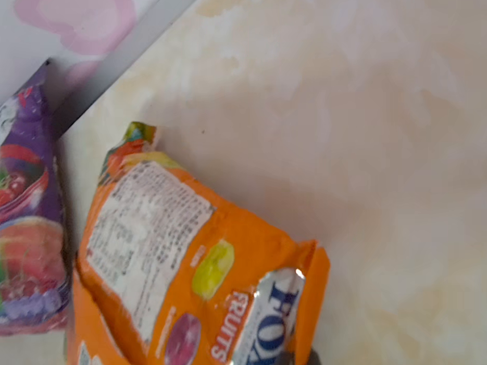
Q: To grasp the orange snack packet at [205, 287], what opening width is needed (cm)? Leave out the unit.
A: 6
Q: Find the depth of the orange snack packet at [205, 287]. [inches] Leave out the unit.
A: 4
